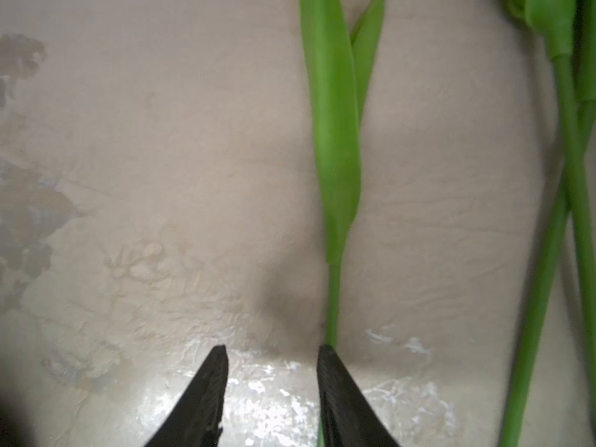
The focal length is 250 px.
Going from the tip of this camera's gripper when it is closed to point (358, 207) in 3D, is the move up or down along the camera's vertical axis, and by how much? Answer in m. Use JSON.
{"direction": "up", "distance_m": 0.056}

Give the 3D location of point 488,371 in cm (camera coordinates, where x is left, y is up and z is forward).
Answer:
(-8.0, -5.8, 11.6)

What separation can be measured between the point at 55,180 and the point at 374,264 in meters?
0.170

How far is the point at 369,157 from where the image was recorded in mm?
119

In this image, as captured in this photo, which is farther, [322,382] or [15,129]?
[15,129]

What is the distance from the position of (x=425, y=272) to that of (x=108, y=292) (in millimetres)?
154

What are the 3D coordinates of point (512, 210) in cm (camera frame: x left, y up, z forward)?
(-9.1, 0.5, 11.8)

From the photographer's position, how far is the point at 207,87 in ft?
0.398

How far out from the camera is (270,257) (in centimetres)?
11.9

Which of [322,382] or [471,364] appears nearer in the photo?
[322,382]

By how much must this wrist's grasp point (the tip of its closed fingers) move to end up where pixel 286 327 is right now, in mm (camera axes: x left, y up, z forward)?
(-5, 4, 24)

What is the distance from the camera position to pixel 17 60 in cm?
12.5

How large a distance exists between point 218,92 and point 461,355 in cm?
15.8

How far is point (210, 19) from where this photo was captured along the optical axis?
0.122 meters

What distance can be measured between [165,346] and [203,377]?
0.060m

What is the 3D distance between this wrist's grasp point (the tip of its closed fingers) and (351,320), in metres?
0.043

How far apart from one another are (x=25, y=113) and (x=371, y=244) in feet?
0.641

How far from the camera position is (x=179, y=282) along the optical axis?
4.72 inches

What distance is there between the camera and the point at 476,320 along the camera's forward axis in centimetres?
11.7

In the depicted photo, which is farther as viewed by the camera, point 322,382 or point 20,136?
point 20,136

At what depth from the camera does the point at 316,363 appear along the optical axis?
0.118 m

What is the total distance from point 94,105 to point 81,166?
3.1 cm

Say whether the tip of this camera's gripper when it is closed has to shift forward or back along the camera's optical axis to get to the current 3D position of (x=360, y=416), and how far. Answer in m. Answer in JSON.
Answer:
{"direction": "back", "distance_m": 0.029}

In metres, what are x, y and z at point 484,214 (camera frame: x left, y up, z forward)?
(-0.080, 0.004, 0.118)

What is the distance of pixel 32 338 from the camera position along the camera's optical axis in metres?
0.121
